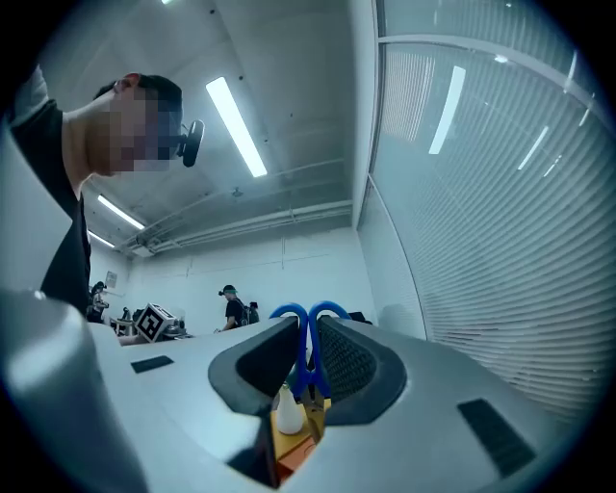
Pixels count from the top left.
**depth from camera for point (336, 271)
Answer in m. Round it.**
~2.34 m.

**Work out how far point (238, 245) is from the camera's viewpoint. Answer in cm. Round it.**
~294 cm.

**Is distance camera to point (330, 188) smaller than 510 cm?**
Yes.

